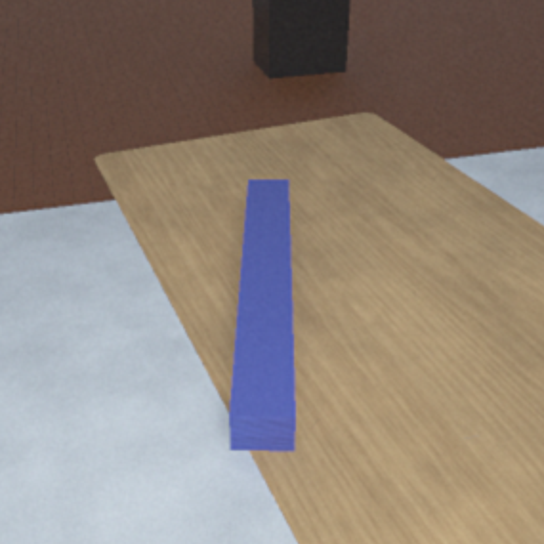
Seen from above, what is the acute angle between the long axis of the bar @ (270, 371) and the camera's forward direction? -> 0 deg
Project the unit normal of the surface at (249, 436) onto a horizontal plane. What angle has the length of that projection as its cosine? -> 0 deg
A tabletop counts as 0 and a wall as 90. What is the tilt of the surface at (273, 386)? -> 0 deg
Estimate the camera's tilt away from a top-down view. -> 57 deg
